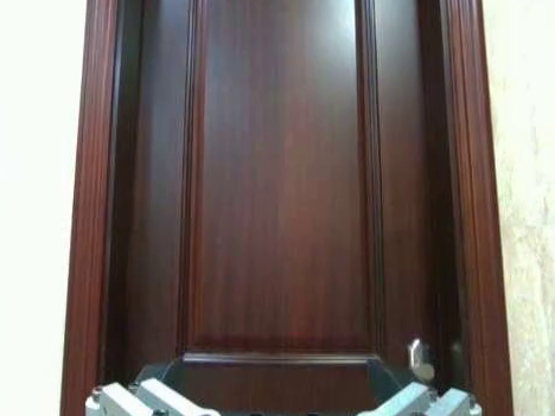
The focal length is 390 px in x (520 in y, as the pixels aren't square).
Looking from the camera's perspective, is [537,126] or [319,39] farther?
[319,39]

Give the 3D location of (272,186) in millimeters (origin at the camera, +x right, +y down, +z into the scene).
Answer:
(-14, -35, 880)

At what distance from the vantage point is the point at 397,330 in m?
0.830

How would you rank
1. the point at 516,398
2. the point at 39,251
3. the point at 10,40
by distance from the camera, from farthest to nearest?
the point at 10,40, the point at 39,251, the point at 516,398

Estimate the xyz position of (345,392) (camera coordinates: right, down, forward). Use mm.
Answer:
(142, 293, 798)

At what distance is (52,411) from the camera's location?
0.716 meters

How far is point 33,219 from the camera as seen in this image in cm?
79.2

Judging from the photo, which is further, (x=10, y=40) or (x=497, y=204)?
(x=10, y=40)

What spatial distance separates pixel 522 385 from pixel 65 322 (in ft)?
2.818

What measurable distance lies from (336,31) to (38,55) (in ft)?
2.290

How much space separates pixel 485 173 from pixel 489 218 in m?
0.068

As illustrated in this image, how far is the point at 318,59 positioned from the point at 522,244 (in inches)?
20.77

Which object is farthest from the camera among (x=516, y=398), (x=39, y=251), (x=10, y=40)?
(x=10, y=40)

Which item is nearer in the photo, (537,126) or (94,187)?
(94,187)

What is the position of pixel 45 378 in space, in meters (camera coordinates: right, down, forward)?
(-0.469, 0.258, 0.729)

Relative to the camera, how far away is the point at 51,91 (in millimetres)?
848

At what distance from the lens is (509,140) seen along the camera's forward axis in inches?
31.69

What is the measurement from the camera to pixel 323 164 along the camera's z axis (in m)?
0.896

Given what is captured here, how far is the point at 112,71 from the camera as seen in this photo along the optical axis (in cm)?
79.0

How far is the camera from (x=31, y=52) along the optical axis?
0.863 m

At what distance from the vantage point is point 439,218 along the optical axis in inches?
33.49

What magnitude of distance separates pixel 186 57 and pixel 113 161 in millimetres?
284

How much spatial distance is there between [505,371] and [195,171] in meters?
0.693
